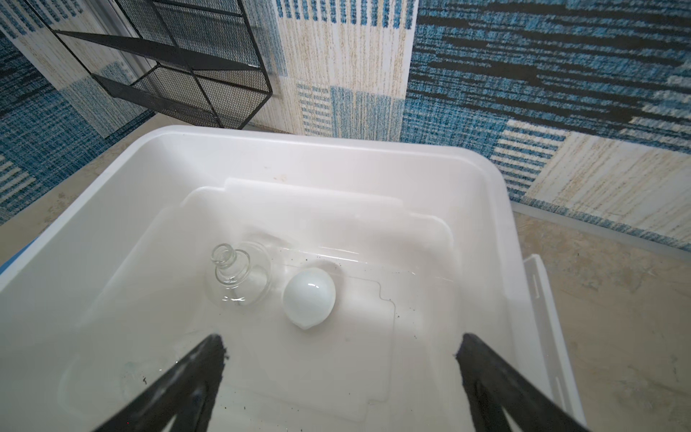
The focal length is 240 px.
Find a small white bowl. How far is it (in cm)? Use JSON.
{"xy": [310, 288], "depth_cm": 30.9}
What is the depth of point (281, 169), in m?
0.25
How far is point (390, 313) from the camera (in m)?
0.29
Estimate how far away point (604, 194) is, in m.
0.33
